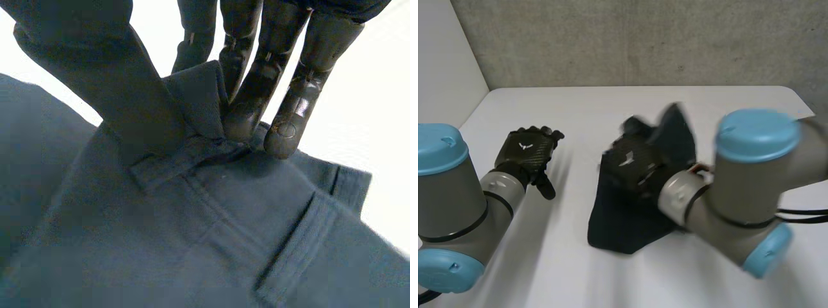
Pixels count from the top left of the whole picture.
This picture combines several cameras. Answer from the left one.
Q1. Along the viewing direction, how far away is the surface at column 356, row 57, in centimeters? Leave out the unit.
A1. 73.2

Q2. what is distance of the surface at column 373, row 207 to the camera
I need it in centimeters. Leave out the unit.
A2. 56.9

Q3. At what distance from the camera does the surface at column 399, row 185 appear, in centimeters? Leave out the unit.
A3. 55.1

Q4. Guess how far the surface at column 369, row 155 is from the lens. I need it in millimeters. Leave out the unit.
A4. 613

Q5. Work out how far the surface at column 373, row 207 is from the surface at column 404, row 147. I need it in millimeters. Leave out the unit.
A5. 155

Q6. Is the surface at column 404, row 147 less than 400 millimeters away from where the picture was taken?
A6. No

